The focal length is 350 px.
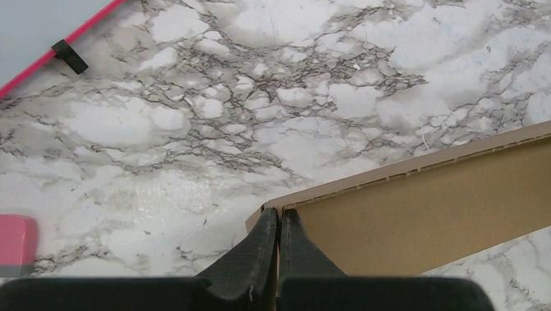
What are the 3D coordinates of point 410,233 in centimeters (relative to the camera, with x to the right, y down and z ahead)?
(7.7, 4.4, 19.5)

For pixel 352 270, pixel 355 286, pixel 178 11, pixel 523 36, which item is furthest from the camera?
pixel 523 36

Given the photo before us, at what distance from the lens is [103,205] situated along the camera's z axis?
34.7 centimetres

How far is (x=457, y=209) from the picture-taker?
20.1 cm

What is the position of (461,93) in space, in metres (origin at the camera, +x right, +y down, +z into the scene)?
(0.230, -0.077, 0.423)

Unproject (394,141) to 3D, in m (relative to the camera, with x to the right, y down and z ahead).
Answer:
(0.138, -0.016, 0.399)

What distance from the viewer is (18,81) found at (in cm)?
33.4

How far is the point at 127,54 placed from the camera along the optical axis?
0.374m

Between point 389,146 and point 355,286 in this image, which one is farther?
point 389,146

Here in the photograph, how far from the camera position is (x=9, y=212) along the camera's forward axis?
0.335 meters

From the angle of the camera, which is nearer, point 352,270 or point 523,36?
point 352,270

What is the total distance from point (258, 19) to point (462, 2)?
0.267 meters

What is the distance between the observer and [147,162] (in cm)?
35.9

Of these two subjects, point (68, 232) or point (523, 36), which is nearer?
point (68, 232)

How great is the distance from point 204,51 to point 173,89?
0.053 metres

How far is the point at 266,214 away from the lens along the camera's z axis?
133 millimetres

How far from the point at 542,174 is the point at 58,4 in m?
0.405

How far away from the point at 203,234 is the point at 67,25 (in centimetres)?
23.1

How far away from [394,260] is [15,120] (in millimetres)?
361

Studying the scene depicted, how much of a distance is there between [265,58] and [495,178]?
10.49 inches

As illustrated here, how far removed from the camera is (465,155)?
20.5cm

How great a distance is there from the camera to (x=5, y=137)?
0.346 m

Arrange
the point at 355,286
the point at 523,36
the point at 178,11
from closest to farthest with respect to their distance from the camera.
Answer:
1. the point at 355,286
2. the point at 178,11
3. the point at 523,36
